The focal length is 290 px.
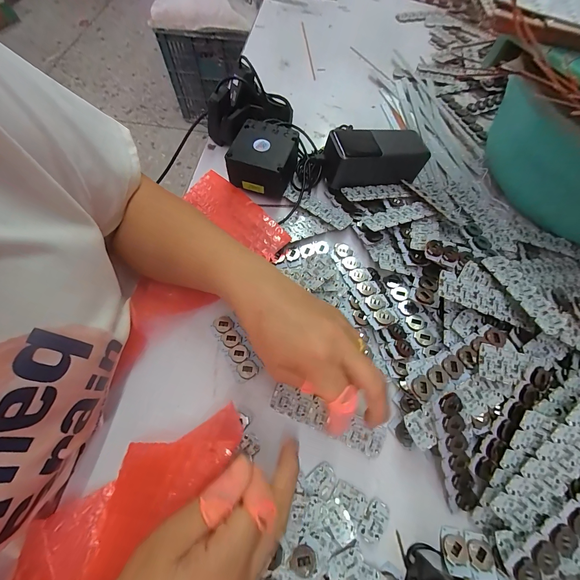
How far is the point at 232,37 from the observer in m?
1.125

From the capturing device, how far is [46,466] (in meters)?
0.185

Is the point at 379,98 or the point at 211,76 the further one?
the point at 211,76

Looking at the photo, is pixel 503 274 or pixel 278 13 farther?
pixel 278 13

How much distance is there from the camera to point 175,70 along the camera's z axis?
1.302 meters

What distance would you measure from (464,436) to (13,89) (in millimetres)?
400

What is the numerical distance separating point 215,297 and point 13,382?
0.576 ft

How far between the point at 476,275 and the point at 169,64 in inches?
61.75

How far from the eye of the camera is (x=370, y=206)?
360 mm

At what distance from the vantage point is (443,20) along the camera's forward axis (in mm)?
570

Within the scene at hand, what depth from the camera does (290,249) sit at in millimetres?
349

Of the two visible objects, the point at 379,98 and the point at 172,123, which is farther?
the point at 172,123

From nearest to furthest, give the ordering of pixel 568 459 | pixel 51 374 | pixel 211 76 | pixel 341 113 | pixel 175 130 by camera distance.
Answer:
pixel 51 374 → pixel 568 459 → pixel 341 113 → pixel 211 76 → pixel 175 130

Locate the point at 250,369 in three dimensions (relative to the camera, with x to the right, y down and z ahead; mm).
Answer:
(-39, 79, 285)

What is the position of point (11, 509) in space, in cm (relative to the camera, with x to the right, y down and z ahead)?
(-16.4, 12.9, 16.8)

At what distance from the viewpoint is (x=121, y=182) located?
0.252m

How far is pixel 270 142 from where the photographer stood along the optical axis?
347 millimetres

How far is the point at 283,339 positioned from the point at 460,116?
485mm

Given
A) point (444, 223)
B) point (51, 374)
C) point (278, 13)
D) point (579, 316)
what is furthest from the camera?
point (278, 13)

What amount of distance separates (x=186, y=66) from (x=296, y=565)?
166.6cm

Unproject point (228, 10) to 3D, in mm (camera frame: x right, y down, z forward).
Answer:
(-232, -1061, 1085)

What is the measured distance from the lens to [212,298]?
313 millimetres

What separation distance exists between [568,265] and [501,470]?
0.839 ft
